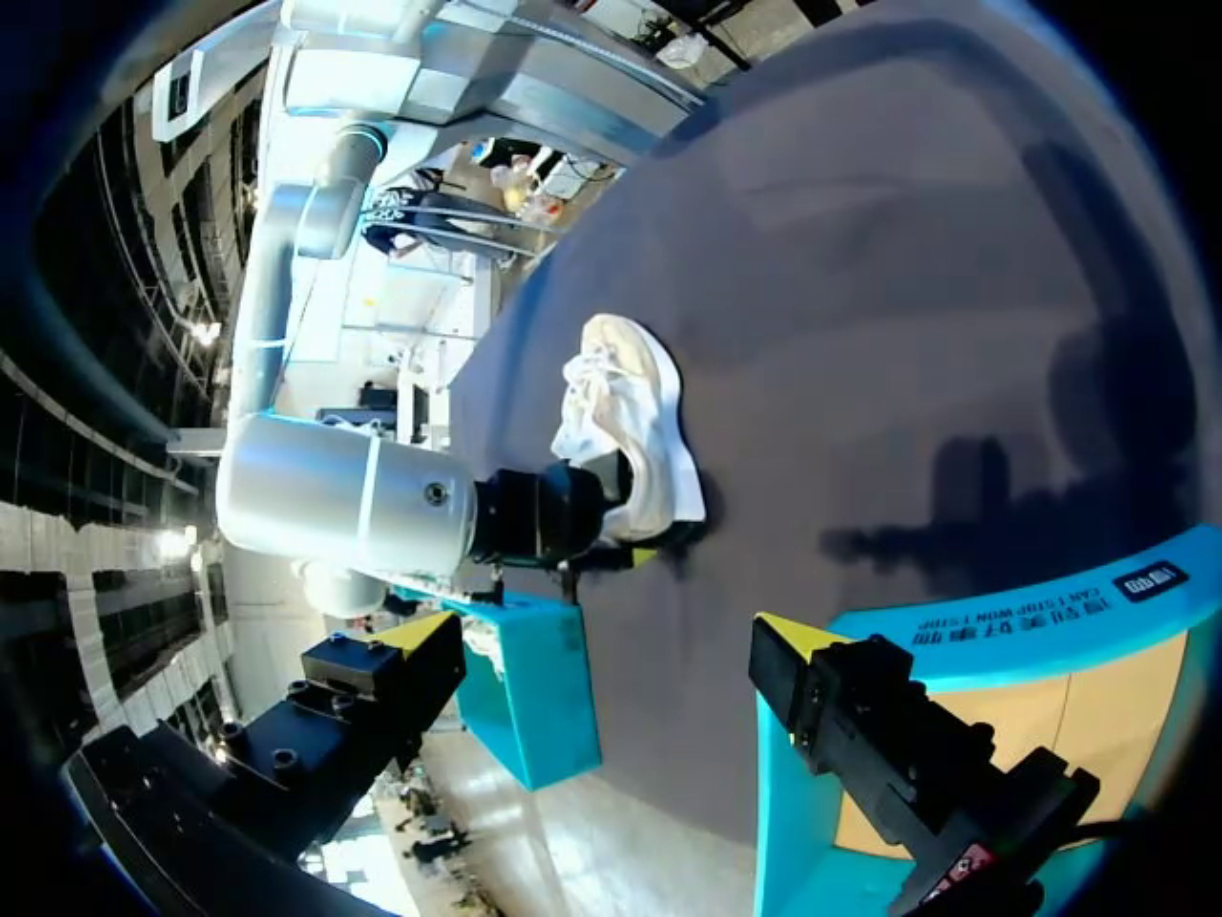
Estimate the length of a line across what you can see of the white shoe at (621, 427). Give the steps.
Physical size ~ 13.6 cm
Edge pixels: (554, 440), (678, 417)
Size in pixels = sqrt((678 - 554)**2 + (440 - 417)**2) = 126 px
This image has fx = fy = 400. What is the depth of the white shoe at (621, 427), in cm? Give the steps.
Depth = focal length * physical size / size in pixels = 400 * 13.6 / 126 = 43.2 cm
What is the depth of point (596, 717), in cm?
56.5
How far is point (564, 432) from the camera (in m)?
0.437
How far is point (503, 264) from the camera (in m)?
2.894
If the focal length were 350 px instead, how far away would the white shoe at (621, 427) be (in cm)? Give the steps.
Depth = focal length * physical size / size in pixels = 350 * 13.6 / 126 = 37.8 cm
